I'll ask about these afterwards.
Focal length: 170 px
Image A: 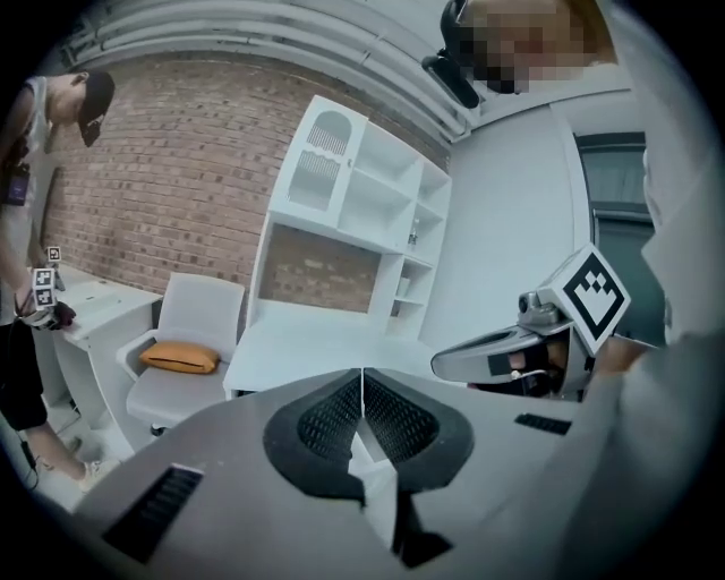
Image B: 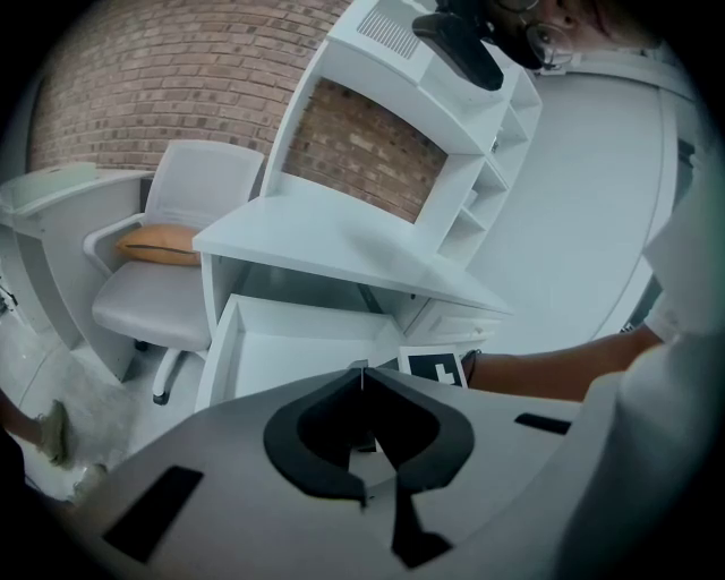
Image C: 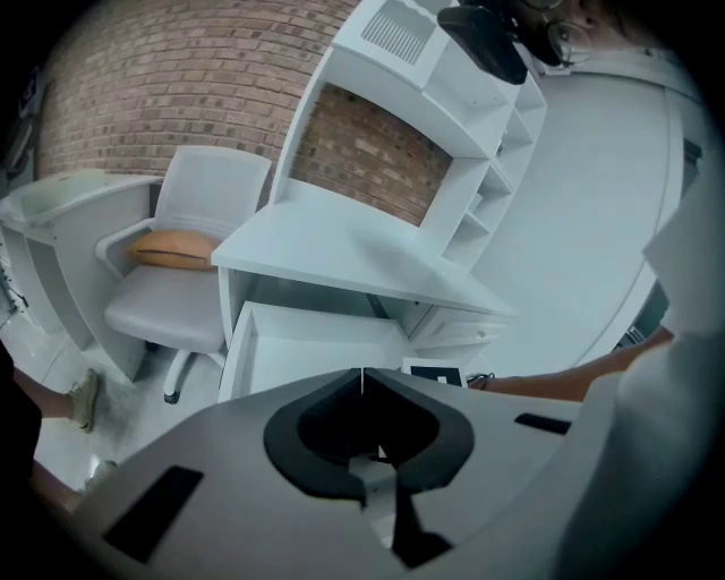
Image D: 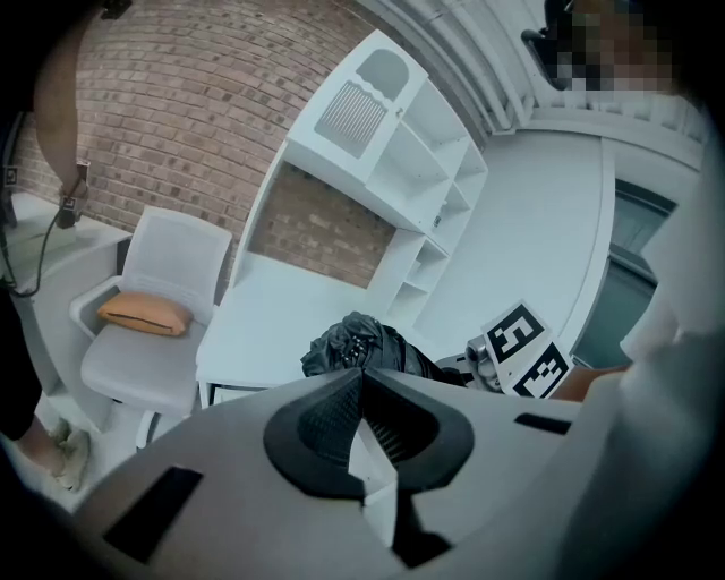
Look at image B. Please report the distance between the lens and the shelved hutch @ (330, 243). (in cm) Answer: 28.7 cm
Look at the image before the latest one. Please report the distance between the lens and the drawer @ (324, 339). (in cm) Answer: 37.1 cm
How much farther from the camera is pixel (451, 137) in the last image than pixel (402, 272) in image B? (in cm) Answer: 41.5 cm
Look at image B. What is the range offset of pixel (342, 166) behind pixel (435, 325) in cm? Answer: 29.2 cm
